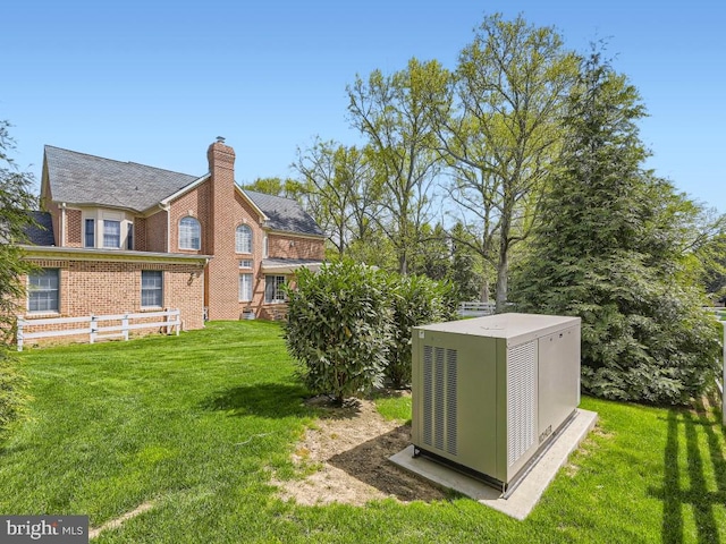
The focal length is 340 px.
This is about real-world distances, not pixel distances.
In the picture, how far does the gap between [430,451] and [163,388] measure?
15.8ft

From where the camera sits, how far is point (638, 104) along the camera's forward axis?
762 cm

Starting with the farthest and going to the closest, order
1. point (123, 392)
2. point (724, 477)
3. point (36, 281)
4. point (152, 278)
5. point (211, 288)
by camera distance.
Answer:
point (211, 288) → point (152, 278) → point (36, 281) → point (123, 392) → point (724, 477)

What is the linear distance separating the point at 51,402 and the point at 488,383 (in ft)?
20.5

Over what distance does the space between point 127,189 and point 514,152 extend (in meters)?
19.5

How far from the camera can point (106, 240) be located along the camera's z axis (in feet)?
53.1

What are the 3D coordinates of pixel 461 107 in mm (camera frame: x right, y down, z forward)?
(5040, -8477, 17297)

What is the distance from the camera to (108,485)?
306cm

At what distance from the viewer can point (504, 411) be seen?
2936 mm

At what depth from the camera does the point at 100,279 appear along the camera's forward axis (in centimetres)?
1198

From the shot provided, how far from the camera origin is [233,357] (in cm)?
862

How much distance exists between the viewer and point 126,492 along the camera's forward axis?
2.96 metres

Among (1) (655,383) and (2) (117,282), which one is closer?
(1) (655,383)

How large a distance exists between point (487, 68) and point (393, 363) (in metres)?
15.2

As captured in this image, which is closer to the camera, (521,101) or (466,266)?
(521,101)

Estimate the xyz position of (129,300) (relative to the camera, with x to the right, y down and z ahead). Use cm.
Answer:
(-875, 109, 1264)

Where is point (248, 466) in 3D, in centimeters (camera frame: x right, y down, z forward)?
(-115, 196, 340)

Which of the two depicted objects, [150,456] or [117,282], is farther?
[117,282]

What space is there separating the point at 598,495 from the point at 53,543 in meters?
4.53

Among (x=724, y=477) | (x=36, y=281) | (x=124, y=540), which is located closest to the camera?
(x=124, y=540)

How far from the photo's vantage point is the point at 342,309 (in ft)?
15.7

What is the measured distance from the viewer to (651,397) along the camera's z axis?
606cm

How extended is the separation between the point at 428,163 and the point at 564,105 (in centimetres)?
1160
